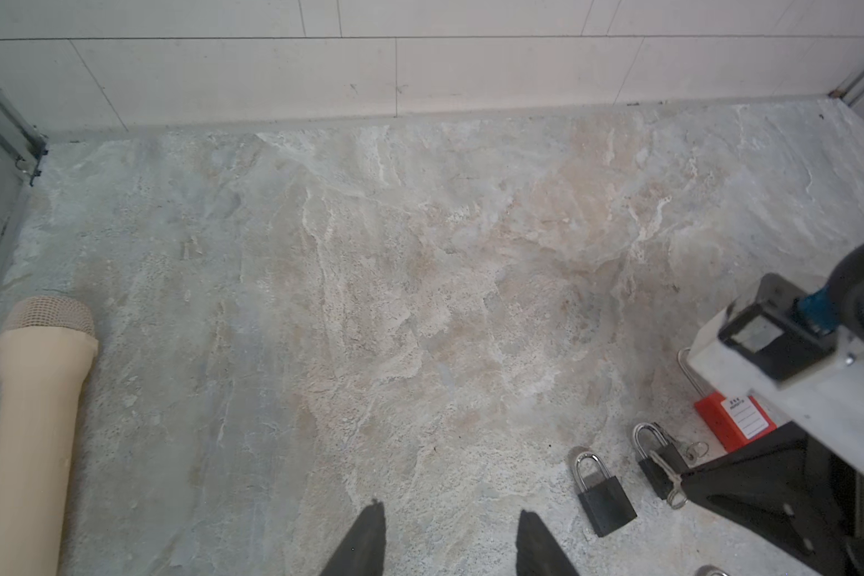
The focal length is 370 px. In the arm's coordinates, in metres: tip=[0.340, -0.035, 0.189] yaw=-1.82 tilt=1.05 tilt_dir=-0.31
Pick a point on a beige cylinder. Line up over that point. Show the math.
Beige cylinder: at (31, 428)
Spot straight below the gripper: (412, 553)
Gap right in the picture ≈ -0.236 m
Gap up in the picture ≈ 0.061 m
Picture right, in the arm's axes = (cos(yaw), sin(yaw)) = (cos(-1.82), sin(-1.82)) = (-0.247, -0.969)
Picture up, in the arm's axes = (-sin(yaw), cos(yaw)) = (0.969, -0.247)
Move = gap right × picture right + gap up × picture up = -0.236 × (-0.247, -0.969) + 0.061 × (0.969, -0.247) = (0.117, 0.214) m
Target = tip + move = (0.340, -0.035) + (0.117, 0.214) = (0.457, 0.179) m
Distance to move = √(0.117² + 0.214²) = 0.244 m
Lined up to begin with (within 0.02 m)? 0.244 ≥ 0.02, so no
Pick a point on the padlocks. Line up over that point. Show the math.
Padlocks: at (606, 500)
Spot straight below the gripper: (412, 553)
Gap right in the picture ≈ 0.135 m
Gap up in the picture ≈ 0.028 m
Picture right, in the arm's axes = (cos(yaw), sin(yaw)) = (cos(-1.82), sin(-1.82)) = (-0.247, -0.969)
Picture up, in the arm's axes = (-sin(yaw), cos(yaw)) = (0.969, -0.247)
Move = gap right × picture right + gap up × picture up = 0.135 × (-0.247, -0.969) + 0.028 × (0.969, -0.247) = (-0.006, -0.138) m
Target = tip + move = (0.340, -0.035) + (-0.006, -0.138) = (0.334, -0.173) m
Distance to move = √((-0.006)² + (-0.138)²) = 0.138 m
Lined up to begin with (within 0.02 m)? 0.138 ≥ 0.02, so no
